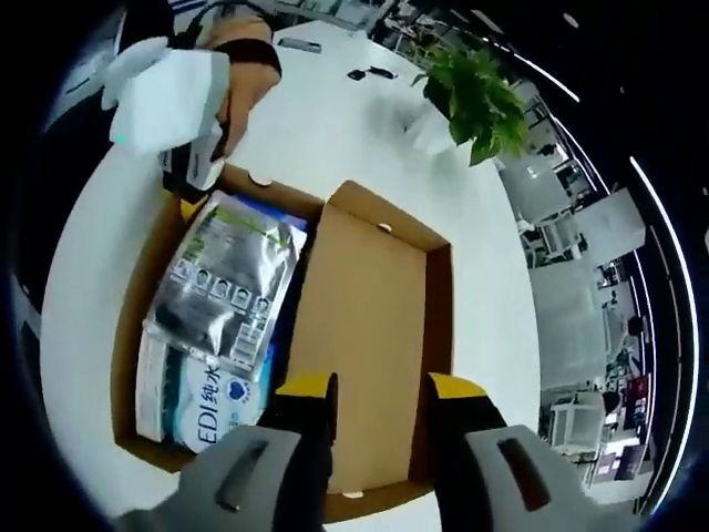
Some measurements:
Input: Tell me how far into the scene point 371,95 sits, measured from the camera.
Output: 16.4 inches
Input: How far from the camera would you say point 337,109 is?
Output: 14.2 inches
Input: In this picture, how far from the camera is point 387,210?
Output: 10.8 inches
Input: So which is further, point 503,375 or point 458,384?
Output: point 503,375
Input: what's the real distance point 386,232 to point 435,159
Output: 10.6 inches
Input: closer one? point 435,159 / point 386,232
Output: point 386,232
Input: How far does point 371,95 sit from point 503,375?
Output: 27.2 inches
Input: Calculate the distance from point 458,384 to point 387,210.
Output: 8.7 inches
